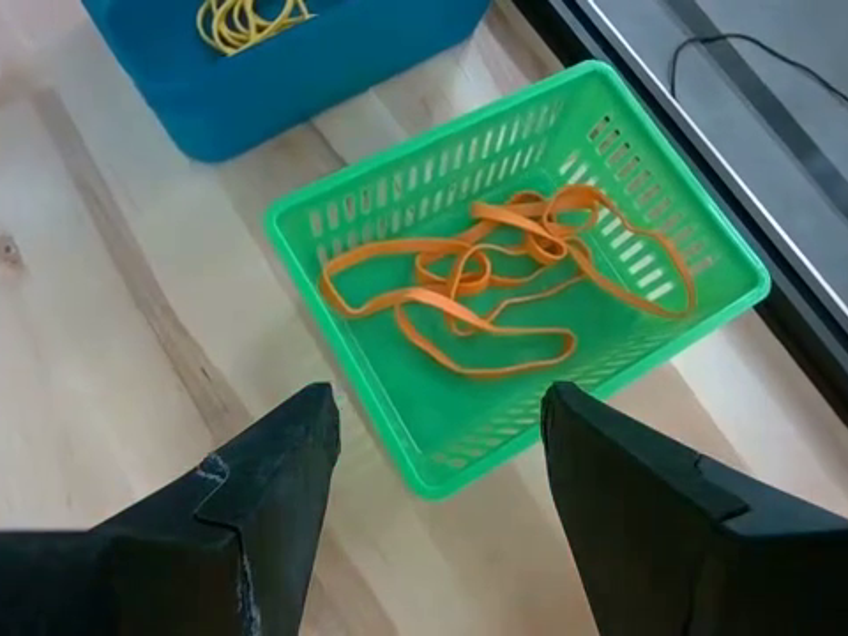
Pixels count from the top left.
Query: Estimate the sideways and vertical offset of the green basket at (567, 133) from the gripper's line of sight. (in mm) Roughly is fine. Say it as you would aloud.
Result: Right: sixty-five millimetres, up: forty-one millimetres.
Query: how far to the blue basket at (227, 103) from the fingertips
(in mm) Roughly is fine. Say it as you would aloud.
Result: One hundred seventy-one millimetres.
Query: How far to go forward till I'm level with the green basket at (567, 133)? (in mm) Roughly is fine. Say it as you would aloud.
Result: One hundred sixty-seven millimetres.
